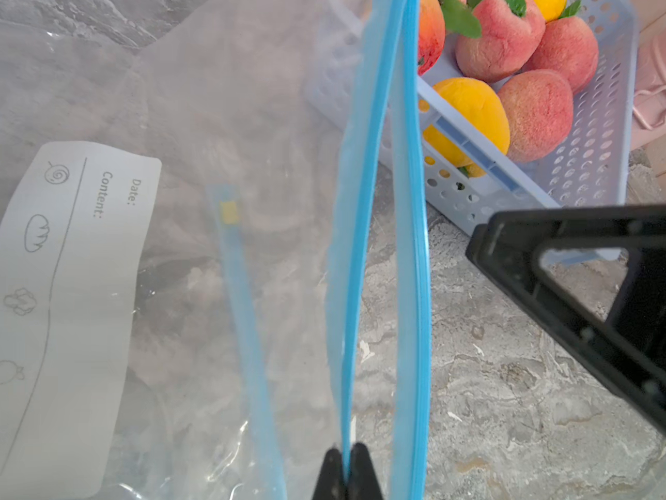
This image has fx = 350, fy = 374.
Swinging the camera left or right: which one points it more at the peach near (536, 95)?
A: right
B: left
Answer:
A
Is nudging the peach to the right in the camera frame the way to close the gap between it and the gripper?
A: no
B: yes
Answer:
A
